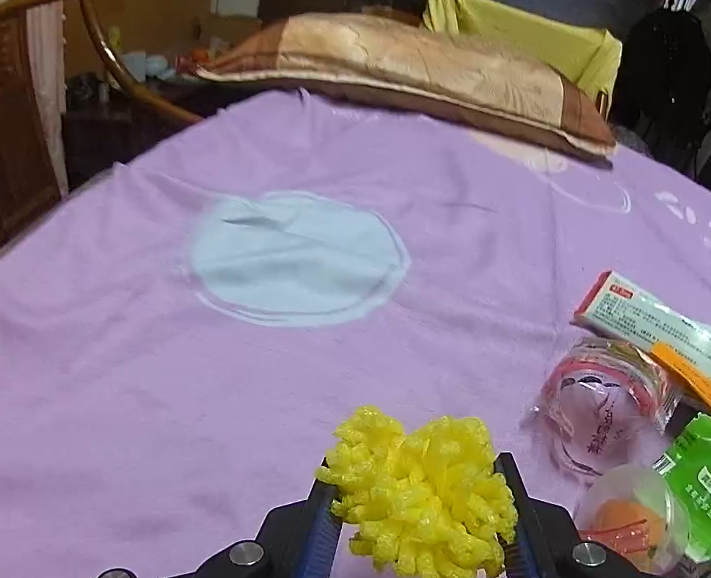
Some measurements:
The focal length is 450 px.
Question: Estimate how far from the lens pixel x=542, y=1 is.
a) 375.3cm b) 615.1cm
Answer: a

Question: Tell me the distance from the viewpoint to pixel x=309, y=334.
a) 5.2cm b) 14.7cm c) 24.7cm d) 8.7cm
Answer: c

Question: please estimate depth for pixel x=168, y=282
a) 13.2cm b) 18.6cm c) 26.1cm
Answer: c

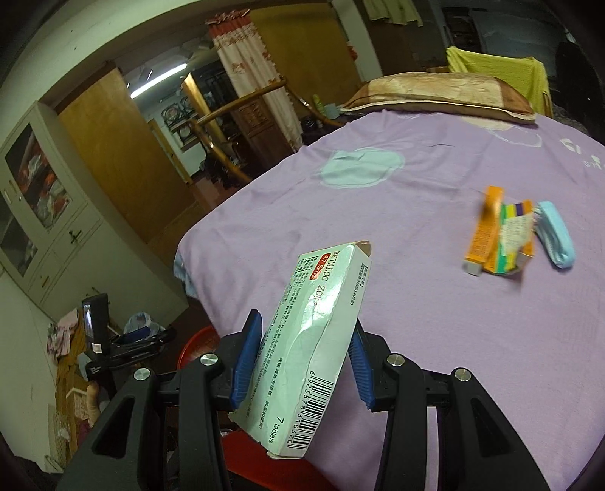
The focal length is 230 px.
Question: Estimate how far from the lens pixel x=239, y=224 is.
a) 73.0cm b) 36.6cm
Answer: b

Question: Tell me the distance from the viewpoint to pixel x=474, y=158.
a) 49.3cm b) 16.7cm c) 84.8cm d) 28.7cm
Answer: d

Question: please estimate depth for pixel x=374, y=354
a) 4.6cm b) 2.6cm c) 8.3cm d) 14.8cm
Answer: c

